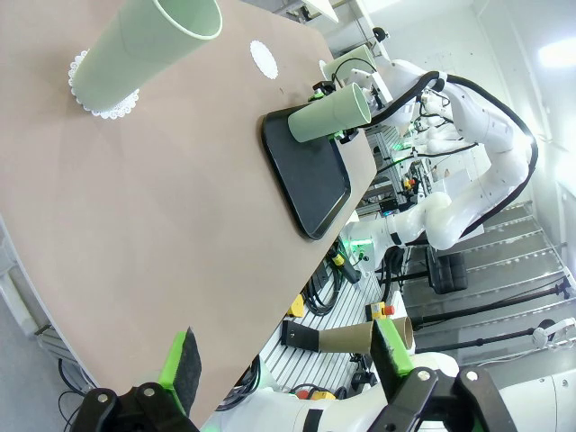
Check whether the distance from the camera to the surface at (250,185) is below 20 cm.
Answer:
no
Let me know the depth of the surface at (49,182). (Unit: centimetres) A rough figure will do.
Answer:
24 cm
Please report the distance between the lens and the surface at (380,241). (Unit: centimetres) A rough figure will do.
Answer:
113 cm
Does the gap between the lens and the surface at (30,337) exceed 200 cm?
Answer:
no
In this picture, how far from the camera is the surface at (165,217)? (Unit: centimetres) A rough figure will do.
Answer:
36 cm
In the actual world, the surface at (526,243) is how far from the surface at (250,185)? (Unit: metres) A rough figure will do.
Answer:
4.66 m
